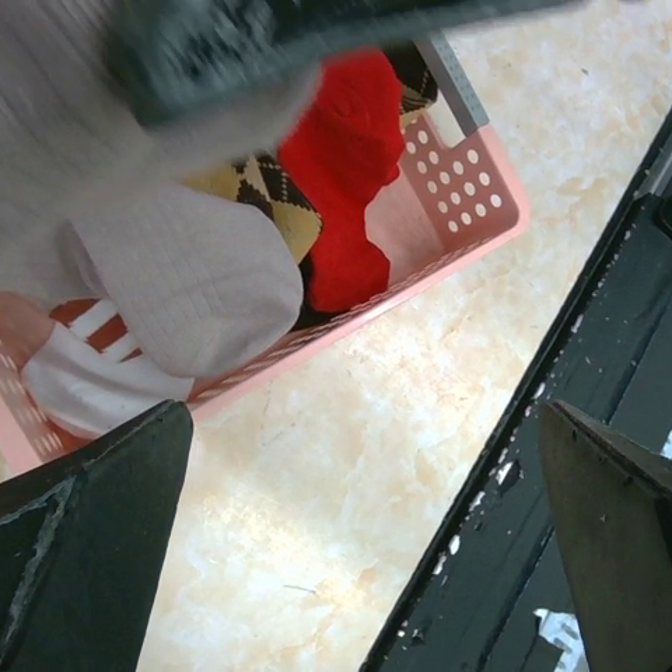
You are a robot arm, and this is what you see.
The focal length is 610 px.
Operator: To push the perforated matt plastic basket at (448, 213) aside, should the gripper travel along the left or right part of the frame?
Robot: right
Operator: Which way, right or left, should you tell someone standing in front of the camera and facing it to turn so the perforated matt plastic basket at (448, 213) is straight ahead?
Robot: left
